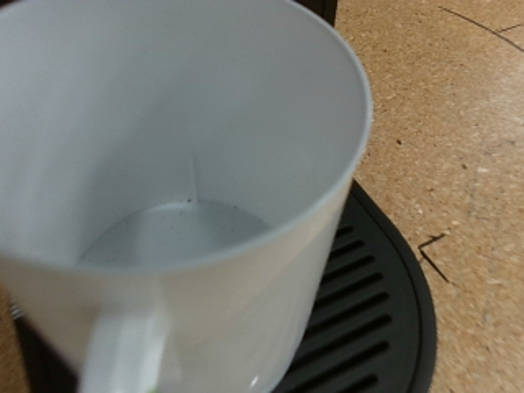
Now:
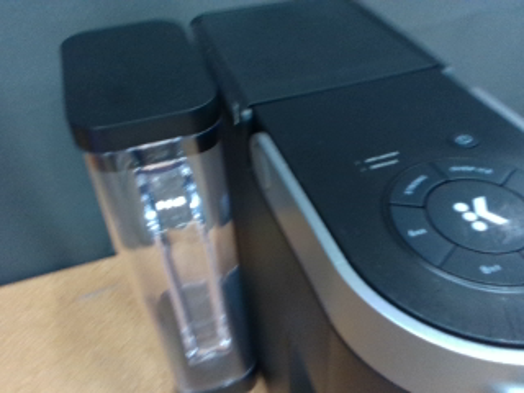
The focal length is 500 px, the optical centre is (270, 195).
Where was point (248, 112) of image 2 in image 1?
out of view
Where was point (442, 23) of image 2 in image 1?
out of view
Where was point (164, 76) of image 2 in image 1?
out of view
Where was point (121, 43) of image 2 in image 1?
out of view
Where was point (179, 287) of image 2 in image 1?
out of view
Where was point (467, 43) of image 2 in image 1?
out of view
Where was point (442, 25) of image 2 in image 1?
out of view
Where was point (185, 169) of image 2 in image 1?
out of view
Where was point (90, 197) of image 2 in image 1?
out of view
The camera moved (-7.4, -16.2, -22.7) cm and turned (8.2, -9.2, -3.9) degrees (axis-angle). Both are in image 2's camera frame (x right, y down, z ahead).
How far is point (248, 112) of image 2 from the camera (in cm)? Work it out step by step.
Match in image 1: out of view, so can't triangulate
Depth by eye ≈ 24.8 cm
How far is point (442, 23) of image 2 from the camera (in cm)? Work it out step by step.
Match in image 1: out of view, so can't triangulate
Depth by eye ≈ 59.6 cm
